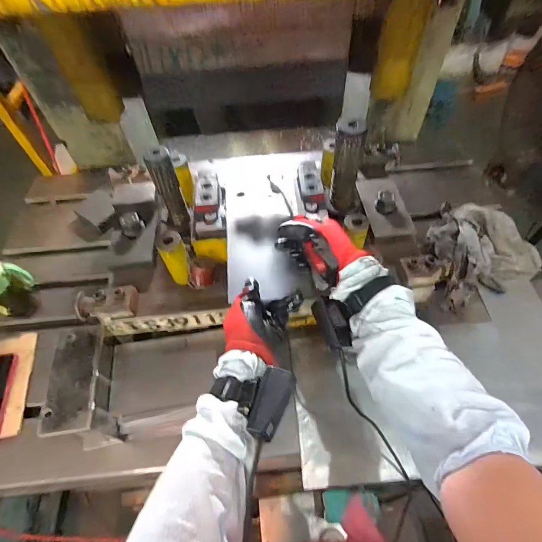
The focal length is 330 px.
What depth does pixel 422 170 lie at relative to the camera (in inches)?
35.88

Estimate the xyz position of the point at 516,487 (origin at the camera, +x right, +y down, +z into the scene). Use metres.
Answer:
(0.183, 0.162, 0.232)

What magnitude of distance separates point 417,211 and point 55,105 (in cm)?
98.9

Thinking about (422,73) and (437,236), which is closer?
(437,236)

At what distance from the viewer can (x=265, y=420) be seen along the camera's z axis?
315mm

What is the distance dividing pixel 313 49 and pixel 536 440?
70.5cm

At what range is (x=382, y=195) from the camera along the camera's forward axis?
2.079ft

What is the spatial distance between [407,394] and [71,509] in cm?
159.0

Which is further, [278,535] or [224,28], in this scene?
[278,535]

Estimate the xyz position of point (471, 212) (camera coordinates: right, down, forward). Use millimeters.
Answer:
(462, -133, 755)

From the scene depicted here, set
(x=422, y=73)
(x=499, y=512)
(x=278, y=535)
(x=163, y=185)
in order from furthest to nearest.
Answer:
(x=278, y=535), (x=422, y=73), (x=163, y=185), (x=499, y=512)

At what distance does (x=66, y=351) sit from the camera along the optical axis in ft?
1.767

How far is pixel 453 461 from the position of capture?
10.63 inches

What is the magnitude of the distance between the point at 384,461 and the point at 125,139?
1.003 m

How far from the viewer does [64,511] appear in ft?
4.226

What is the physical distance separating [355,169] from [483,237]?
0.409 metres

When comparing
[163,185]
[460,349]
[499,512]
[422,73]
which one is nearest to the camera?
[499,512]

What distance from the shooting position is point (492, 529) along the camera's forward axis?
0.219 meters

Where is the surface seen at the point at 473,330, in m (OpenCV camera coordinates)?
(0.416, 0.125, 0.660)

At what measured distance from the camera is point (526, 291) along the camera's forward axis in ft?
2.265

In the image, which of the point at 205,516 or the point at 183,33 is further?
the point at 183,33

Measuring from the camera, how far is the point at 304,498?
3.838 feet

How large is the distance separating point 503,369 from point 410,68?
586mm
